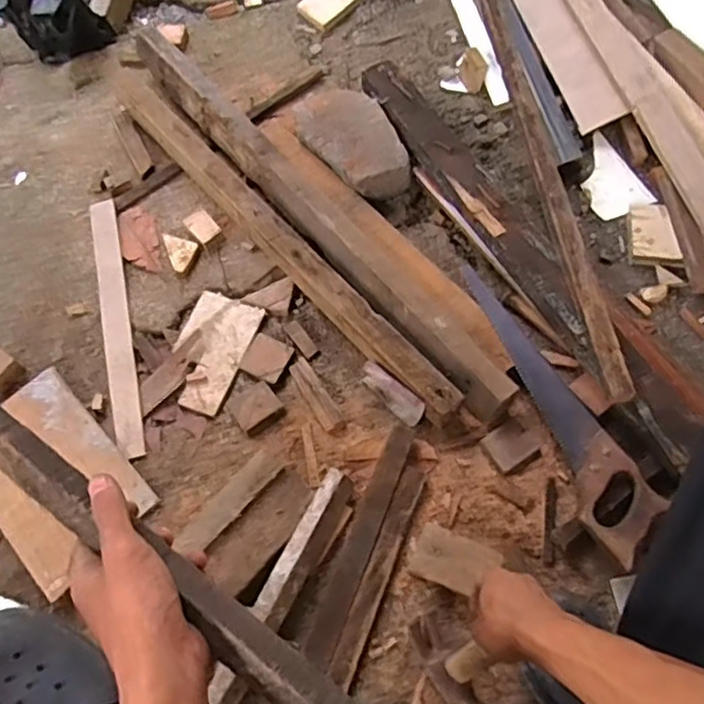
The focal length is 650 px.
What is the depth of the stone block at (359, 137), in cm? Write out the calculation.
Edge pixels: (311, 95), (406, 190)
Actual span ≈ 21.4 cm
Apparent span = sqrt((406 - 311)^2 + (190 - 95)^2) = 134 px
Distance from the camera = focal length * actual span / apparent span = 650 * 21.4 / 134 = 103.8 cm
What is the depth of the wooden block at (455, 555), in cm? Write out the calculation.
Edge pixels: (421, 531), (501, 566)
Actual span ≈ 10.2 cm
Apparent span = sqrt((501 - 421)^2 + (566 - 531)^2) = 87 px
Distance from the camera = focal length * actual span / apparent span = 650 * 10.2 / 87 = 76.2 cm
